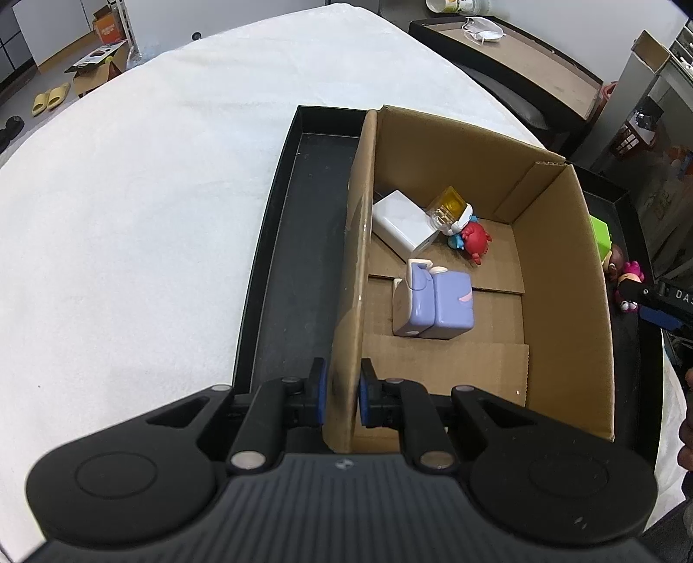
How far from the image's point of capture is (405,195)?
235 millimetres

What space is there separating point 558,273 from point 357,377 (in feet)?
0.537

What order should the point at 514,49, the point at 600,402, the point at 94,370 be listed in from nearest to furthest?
the point at 600,402
the point at 94,370
the point at 514,49

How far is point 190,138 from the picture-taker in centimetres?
27.6

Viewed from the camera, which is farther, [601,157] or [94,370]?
[601,157]

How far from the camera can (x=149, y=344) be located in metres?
0.203

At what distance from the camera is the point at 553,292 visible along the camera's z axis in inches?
7.45

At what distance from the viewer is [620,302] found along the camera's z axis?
0.771ft

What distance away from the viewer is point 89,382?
0.187 meters

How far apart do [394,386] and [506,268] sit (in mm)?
180

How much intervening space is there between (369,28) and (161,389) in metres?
0.543

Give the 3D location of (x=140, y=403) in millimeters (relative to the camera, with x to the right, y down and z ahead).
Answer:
(-146, 83, 188)

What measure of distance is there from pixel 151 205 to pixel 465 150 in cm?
26.0

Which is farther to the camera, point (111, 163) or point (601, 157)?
point (601, 157)

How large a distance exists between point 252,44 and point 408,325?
0.439 m

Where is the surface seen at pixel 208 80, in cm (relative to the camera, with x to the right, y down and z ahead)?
(-16.8, -25.9, 31.3)

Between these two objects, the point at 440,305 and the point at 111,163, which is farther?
the point at 111,163

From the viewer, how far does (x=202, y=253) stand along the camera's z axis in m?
0.232

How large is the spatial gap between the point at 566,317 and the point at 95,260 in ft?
1.215

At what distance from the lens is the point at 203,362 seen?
0.667 feet

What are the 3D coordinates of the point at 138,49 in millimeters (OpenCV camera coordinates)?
(-812, -948, 803)

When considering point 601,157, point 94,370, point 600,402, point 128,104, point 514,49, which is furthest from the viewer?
point 514,49

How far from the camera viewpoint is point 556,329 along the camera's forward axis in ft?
0.593
